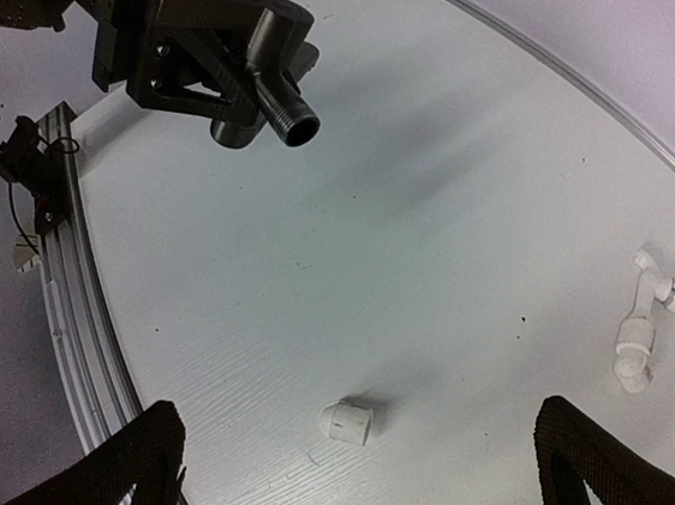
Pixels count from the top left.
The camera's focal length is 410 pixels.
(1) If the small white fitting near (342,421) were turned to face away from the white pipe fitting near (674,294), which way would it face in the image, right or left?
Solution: left
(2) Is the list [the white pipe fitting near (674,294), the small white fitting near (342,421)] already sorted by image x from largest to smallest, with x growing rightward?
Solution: yes
